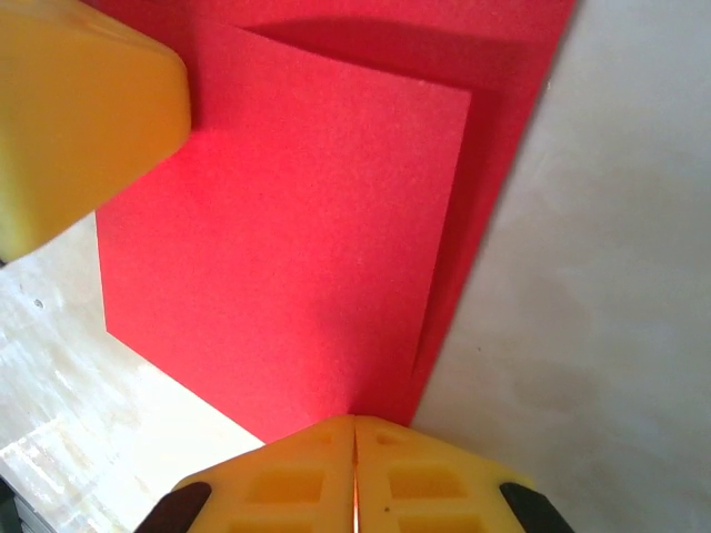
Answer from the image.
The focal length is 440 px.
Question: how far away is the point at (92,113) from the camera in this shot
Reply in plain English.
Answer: Judging by eye, the point at (92,113) is 62 mm from the camera.

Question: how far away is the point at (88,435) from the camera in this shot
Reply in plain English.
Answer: Judging by eye, the point at (88,435) is 172 mm from the camera.

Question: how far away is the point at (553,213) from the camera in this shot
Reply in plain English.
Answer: Judging by eye, the point at (553,213) is 57 mm from the camera.

